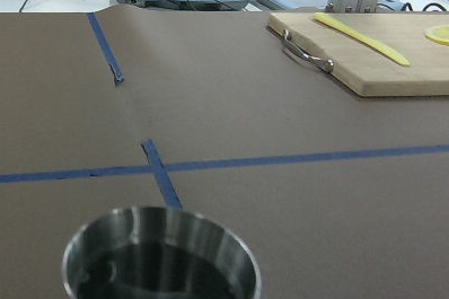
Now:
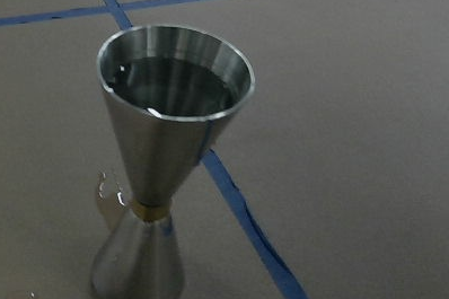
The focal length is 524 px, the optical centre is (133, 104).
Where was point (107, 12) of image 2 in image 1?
[149, 173]
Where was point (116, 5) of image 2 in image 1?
[160, 165]
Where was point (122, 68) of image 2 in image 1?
[104, 256]
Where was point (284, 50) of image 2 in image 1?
[346, 228]
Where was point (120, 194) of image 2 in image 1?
out of view
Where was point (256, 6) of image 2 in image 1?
[315, 175]
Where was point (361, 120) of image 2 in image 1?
out of view
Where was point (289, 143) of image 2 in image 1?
out of view
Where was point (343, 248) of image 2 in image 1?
out of view
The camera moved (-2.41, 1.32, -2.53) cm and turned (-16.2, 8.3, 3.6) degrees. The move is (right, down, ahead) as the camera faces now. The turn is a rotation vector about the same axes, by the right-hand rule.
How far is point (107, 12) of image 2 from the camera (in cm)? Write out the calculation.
Match in image 1: (149, 173)
Lens distortion: small
Without the rotation = (149, 173) rotated by (16.2, -8.3, -3.6) degrees = (72, 25)
Shift in x = 72 - 107 = -35 px
Pixels from centre = 72 - 133 = -61 px
Depth = (focal length * move right - pixels from centre * move ahead) / shift = (524 * (-2.41) - (-61) * (-2.53)) / (-35) = (-1262.84 - 154.33) / (-35) = -1417.17 / (-35) = 40.5 cm
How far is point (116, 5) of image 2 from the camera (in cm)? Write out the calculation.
Match in image 1: (160, 165)
Lens distortion: small
Without the rotation = (160, 165) rotated by (16.2, -8.3, -3.6) degrees = (82, 16)
Shift in x = 82 - 116 = -34 px
Pixels from centre = 82 - 133 = -51 px
Depth = (focal length * move right - pixels from centre * move ahead) / shift = (524 * (-2.41) - (-51) * (-2.53)) / (-34) = (-1262.84 - 129.03) / (-34) = -1391.87 / (-34) = 40.9 cm
